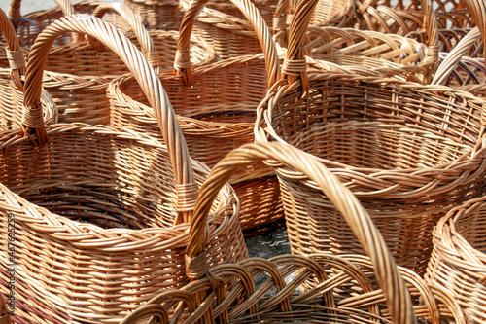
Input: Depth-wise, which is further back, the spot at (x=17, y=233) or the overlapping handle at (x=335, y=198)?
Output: spot at (x=17, y=233)
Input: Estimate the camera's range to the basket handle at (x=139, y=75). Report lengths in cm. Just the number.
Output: 105.8
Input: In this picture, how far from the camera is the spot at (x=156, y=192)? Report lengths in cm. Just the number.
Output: 134.9
